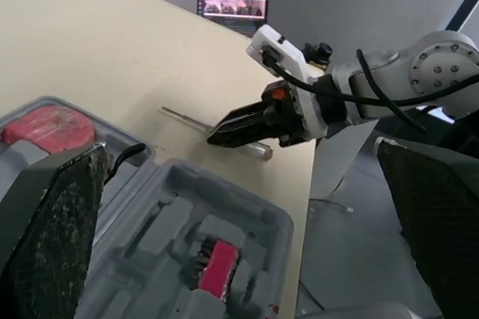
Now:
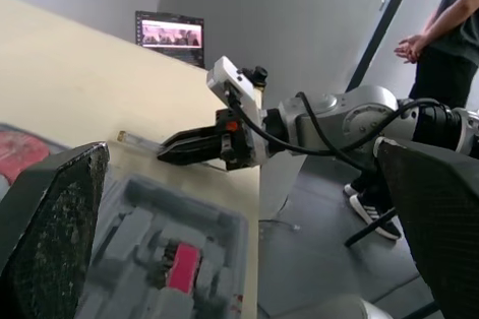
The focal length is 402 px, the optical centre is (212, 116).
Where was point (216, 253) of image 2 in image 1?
[255, 253]
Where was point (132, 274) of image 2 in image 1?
[165, 269]
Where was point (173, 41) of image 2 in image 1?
[235, 10]
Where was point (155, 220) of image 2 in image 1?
[194, 211]
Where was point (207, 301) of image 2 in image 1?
[241, 306]
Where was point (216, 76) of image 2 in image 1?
moved
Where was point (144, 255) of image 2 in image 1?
[180, 248]
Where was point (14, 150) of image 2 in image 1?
[60, 127]
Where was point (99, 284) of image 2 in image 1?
[130, 278]
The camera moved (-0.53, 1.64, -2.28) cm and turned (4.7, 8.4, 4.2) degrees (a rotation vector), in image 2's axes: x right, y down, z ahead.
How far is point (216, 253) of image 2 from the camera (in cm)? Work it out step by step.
In image 1: (255, 253)
Lens distortion: small
Corrected for the turn = (255, 253) rotated by (-4.7, -8.4, -4.2) degrees = (208, 288)
Shift in y = 288 − 253 = 35 px
Pixels from centre = 288 − 116 = 172 px
Depth = (focal length × move down − pixels from centre × move ahead) ÷ shift = (402 × 1.64 − 172 × (-2.28)) ÷ 35 = (659.28 − (-392.16)) ÷ 35 = 1051.44 ÷ 35 = 30.0 cm
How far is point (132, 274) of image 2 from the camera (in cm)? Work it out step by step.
In image 1: (165, 269)
Lens distortion: small
Corrected for the turn = (165, 269) rotated by (-4.7, -8.4, -4.2) degrees = (114, 318)
Shift in y = 318 − 274 = 44 px
Pixels from centre = 318 − 116 = 202 px
Depth = (focal length × move down − pixels from centre × move ahead) ÷ shift = (402 × 1.64 − 202 × (-2.28)) ÷ 44 = (659.28 − (-460.56)) ÷ 44 = 1119.84 ÷ 44 = 25.5 cm
